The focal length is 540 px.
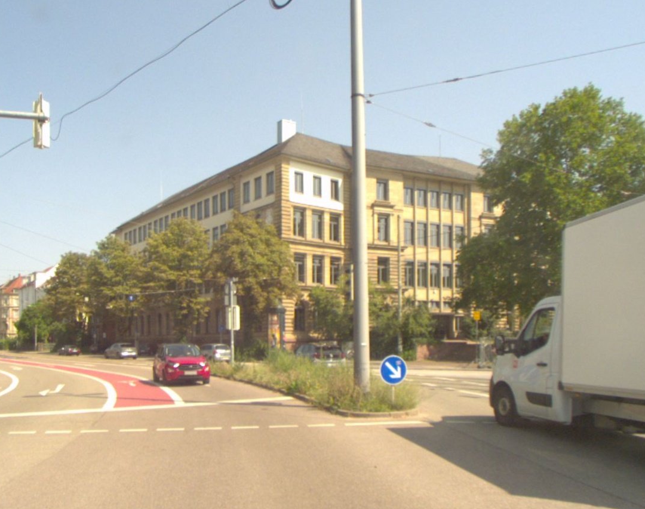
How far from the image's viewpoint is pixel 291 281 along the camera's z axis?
148ft

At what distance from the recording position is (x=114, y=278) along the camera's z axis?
6407 centimetres

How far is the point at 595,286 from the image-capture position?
310 inches

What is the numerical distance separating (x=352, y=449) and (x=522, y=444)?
8.88 ft

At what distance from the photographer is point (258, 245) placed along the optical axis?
1741 inches

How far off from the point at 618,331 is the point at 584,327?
0.84 meters

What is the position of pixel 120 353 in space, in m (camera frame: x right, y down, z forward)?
(-19.65, 9.28, 48.97)

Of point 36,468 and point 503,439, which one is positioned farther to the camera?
point 503,439

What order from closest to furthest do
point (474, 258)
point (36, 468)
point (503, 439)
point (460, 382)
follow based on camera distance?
point (36, 468) < point (503, 439) < point (460, 382) < point (474, 258)

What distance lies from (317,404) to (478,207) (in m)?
58.3

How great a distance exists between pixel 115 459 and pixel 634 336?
697 centimetres

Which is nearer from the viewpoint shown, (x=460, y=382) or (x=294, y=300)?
(x=460, y=382)

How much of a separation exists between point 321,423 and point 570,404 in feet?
14.9

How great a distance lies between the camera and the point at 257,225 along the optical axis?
156 ft

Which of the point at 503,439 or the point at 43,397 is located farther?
the point at 43,397

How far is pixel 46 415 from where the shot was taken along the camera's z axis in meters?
12.1

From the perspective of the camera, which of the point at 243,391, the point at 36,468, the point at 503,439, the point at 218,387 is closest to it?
the point at 36,468

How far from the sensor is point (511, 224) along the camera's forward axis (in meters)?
47.7

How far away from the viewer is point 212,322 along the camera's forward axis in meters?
61.3

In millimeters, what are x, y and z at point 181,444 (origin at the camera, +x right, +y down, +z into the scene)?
(-2394, 3173, 8504)

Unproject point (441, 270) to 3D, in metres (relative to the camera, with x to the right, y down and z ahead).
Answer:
(12.20, 2.15, 63.90)

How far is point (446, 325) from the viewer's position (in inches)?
2518

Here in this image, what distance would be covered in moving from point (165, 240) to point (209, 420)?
46.8 m
